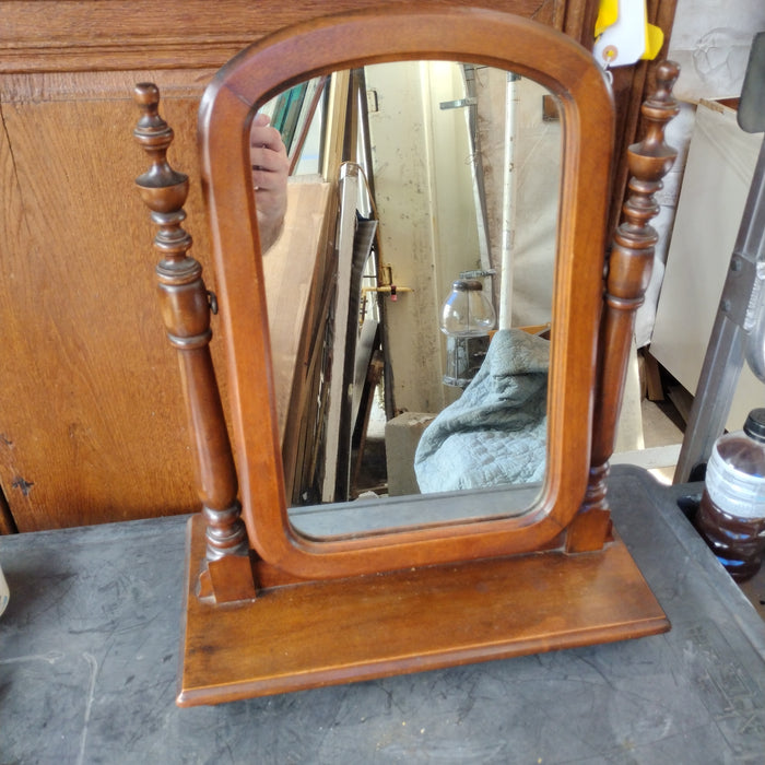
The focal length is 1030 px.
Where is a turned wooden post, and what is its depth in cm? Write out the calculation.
Position in the image: (190, 350)
Edges: (146, 83), (230, 599)
Apparent size = √((230 - 146)² + (599 - 83)²) = 523 px
True size ≈ 42.8 cm
Depth = focal length × true size / apparent size = 1030 × 42.8 / 523 = 84.3 cm
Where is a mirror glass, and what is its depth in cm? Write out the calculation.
Position in the image: (412, 294)
Edges: (399, 527), (428, 61)
Apparent size = √((428 - 399)² + (527 - 61)²) = 467 px
True size ≈ 43.5 cm
Depth = focal length × true size / apparent size = 1030 × 43.5 / 467 = 95.9 cm
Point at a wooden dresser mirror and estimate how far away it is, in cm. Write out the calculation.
Position in the image: (458, 556)
Edges: (371, 677), (436, 10)
Apparent size = √((436 - 371)² + (677 - 10)²) = 670 px
True size ≈ 59.7 cm
Depth = focal length × true size / apparent size = 1030 × 59.7 / 670 = 91.8 cm
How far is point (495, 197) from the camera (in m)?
0.937
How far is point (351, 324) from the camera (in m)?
1.008
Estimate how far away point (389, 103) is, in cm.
88.4
